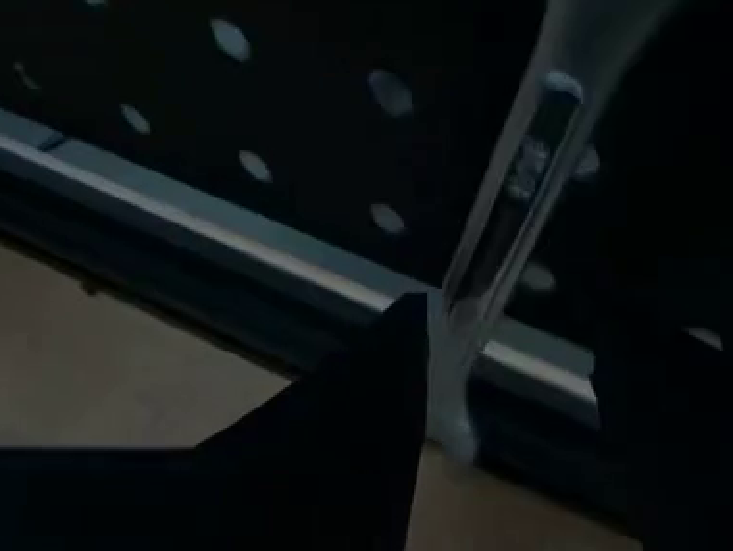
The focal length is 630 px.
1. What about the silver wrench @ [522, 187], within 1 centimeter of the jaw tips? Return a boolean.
False
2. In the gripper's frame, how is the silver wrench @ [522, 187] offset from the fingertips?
0.2 cm right, then 2.1 cm up, then 0.7 cm forward
